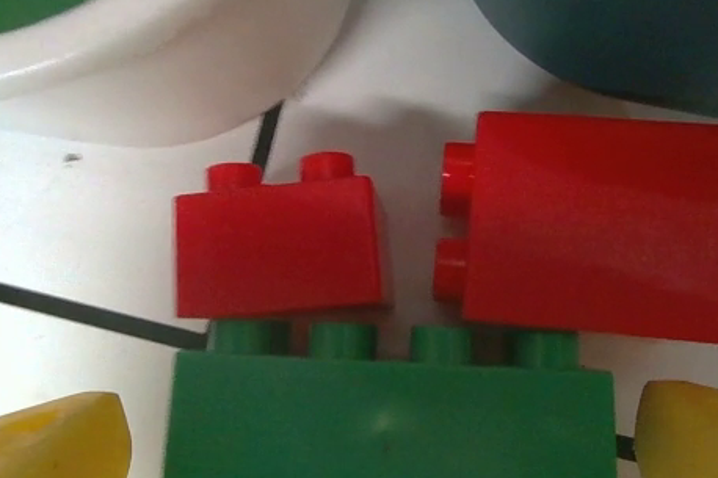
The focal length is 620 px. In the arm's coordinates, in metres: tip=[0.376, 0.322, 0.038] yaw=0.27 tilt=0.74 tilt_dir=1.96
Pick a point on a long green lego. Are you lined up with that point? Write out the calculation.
Long green lego: at (389, 438)
Going straight down, the gripper lands at: (378, 421)
Offset right in the image ≈ 0.003 m
Offset up in the image ≈ -0.002 m
Image right, in the arm's axes = (cos(yaw), sin(yaw)) = (cos(0.27), sin(0.27)) = (0.964, 0.267)
Image up, in the arm's axes = (-sin(yaw), cos(yaw)) = (-0.267, 0.964)
Move = offset right · image right + offset up · image up = 0.003 · (0.964, 0.267) + (-0.002) · (-0.267, 0.964) = (0.003, -0.001) m
New position = tip + move = (0.376, 0.322) + (0.003, -0.001) = (0.379, 0.321) m
Length of the move = √(0.003² + (-0.001)²) = 0.003 m
Lined up (within 0.02 m)? 0.003 < 0.02, so yes
